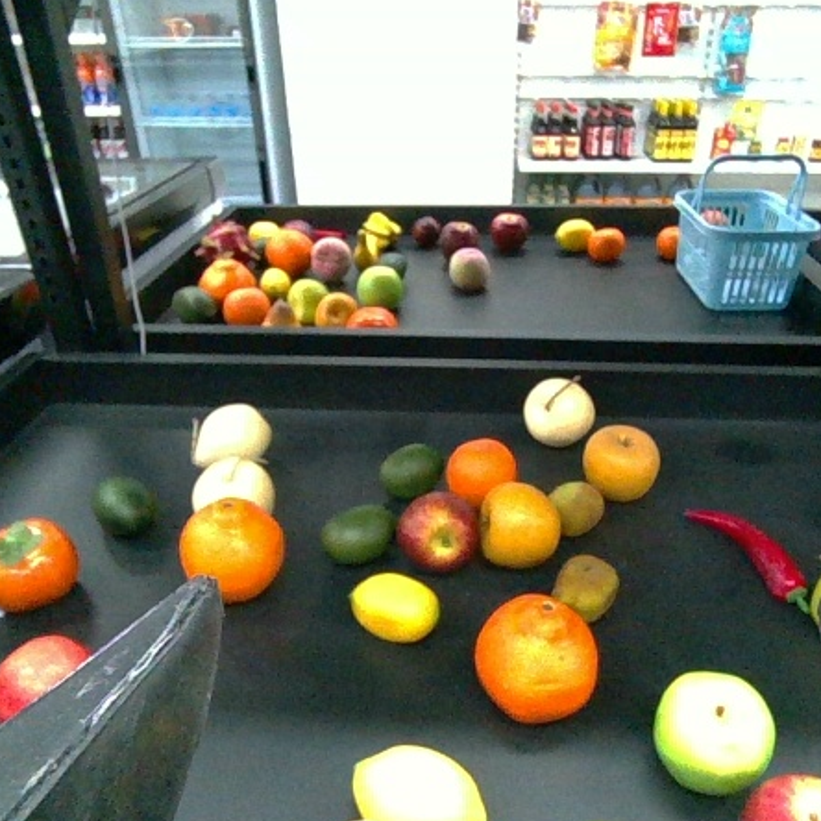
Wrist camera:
TCP lateral offset to the lemon at (411, 788): Left 0.038 metres
the lemon at (411, 788) up/down offset (gripper frame): Down 0.378 metres
camera-to-lemon at (411, 788) distance: 0.492 metres
